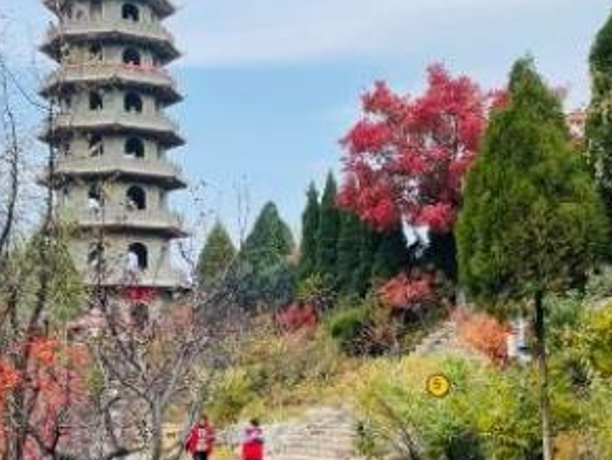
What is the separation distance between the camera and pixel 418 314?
118 feet

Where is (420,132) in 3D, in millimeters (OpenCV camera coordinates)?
(3539, -3004, 34444)

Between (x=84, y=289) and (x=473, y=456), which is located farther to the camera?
(x=473, y=456)

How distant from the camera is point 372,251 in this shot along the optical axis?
126 feet

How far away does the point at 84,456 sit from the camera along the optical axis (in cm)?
1300

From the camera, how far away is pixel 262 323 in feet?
116

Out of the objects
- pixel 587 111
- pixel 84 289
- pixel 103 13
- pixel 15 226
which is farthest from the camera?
pixel 103 13

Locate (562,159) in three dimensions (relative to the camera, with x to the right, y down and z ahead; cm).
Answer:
(356, -97, 1560)

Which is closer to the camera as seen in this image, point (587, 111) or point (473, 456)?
point (473, 456)

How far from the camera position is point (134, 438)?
62.3 ft

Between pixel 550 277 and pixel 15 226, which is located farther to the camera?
pixel 550 277

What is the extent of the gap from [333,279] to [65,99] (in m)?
27.2

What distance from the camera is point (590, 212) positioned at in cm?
1550

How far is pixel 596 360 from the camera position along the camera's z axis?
17.9 m

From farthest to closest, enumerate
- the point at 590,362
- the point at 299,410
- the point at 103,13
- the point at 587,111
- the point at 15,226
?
1. the point at 103,13
2. the point at 299,410
3. the point at 587,111
4. the point at 590,362
5. the point at 15,226

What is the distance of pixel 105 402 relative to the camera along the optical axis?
14.3 metres

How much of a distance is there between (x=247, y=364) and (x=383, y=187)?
6994 mm

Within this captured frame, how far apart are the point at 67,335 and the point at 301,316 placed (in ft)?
77.0

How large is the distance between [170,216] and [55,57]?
2414 centimetres

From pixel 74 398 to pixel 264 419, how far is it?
57.2 feet

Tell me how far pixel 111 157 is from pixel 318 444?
1399cm

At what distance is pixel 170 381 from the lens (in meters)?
12.6

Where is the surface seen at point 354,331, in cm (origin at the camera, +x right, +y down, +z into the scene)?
(151, 322, 3493)
